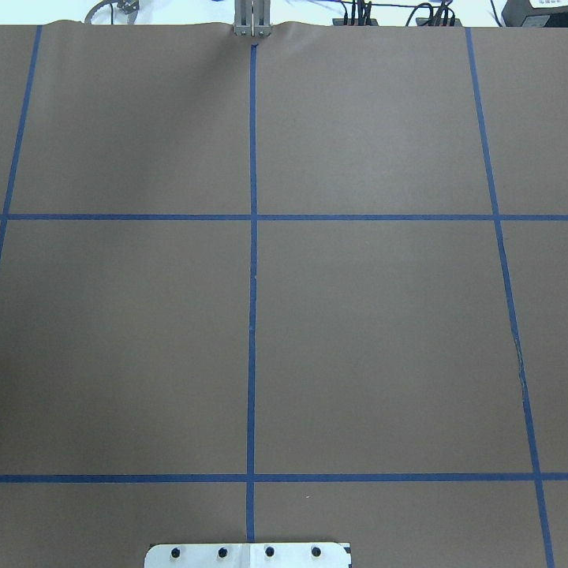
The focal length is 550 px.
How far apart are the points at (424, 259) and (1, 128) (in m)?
0.748
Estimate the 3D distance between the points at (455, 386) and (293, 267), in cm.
29.9
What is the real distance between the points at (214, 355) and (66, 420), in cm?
22.8
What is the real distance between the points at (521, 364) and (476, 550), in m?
0.269
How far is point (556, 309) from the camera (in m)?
0.852
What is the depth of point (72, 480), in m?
0.755
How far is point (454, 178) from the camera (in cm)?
93.3
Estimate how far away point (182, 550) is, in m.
0.713
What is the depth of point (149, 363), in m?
0.817
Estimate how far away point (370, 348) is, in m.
0.824
